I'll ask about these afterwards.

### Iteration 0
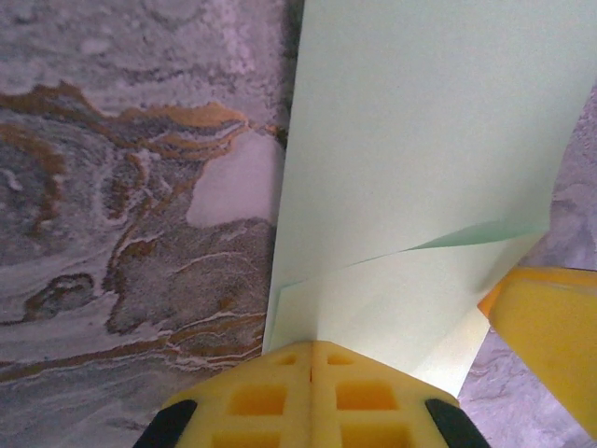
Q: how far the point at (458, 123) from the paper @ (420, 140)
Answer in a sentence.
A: The segment joining the point at (458, 123) and the paper @ (420, 140) has a length of 11 mm.

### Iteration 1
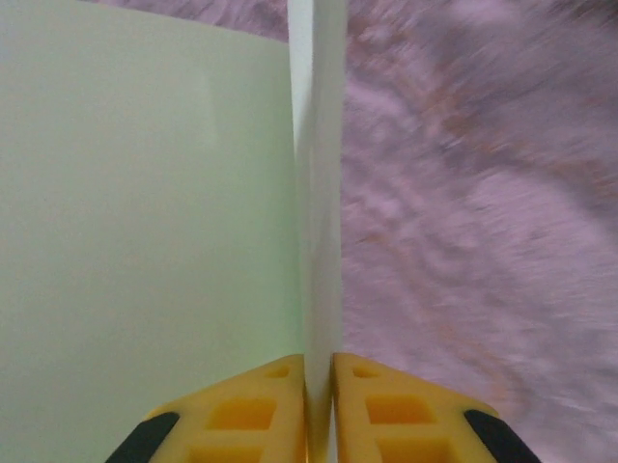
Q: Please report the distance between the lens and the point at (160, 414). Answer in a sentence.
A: In this image, the depth of the point at (160, 414) is roughly 63 mm.

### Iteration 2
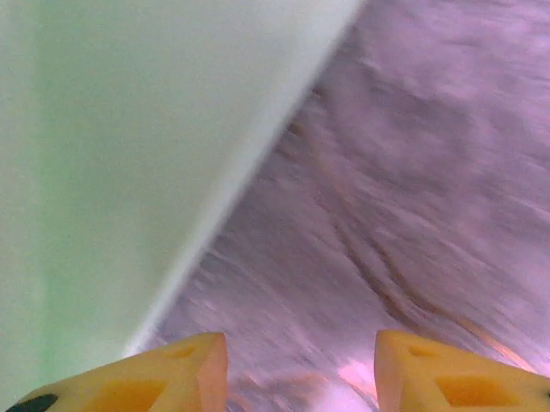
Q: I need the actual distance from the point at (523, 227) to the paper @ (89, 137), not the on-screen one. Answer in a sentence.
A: The estimated distance from the paper @ (89, 137) to the point at (523, 227) is 113 mm.
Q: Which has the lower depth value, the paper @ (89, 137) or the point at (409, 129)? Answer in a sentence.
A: Measured from the camera, the closer of the paper @ (89, 137) and the point at (409, 129) is the point at (409, 129).
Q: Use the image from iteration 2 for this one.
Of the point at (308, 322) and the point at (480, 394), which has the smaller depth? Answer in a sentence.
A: Depth-wise, of the point at (308, 322) and the point at (480, 394), the nearer is the point at (480, 394).
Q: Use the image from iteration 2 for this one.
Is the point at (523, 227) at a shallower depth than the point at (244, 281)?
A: Yep

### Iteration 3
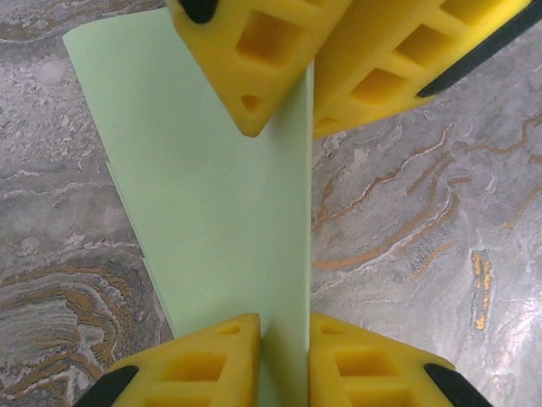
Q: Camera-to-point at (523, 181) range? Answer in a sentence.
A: Looking through the camera, the point at (523, 181) is about 114 mm away.
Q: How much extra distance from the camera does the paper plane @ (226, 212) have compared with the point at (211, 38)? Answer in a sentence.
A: Along the optical axis, the paper plane @ (226, 212) lies beyond the point at (211, 38) by 56 mm.
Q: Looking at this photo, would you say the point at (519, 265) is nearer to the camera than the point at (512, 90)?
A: Yep
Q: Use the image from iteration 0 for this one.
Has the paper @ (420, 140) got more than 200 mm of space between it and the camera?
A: Nope
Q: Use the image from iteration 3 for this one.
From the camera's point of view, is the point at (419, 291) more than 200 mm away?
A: Nope
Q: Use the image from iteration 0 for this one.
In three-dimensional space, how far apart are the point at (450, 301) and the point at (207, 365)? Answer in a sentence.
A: The distance separating the point at (450, 301) and the point at (207, 365) is roughly 76 mm.
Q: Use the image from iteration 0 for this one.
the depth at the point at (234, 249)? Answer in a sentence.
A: Measured from the camera, the point at (234, 249) is 68 mm away.
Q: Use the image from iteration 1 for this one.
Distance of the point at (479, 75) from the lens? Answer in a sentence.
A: The depth of the point at (479, 75) is 208 mm.
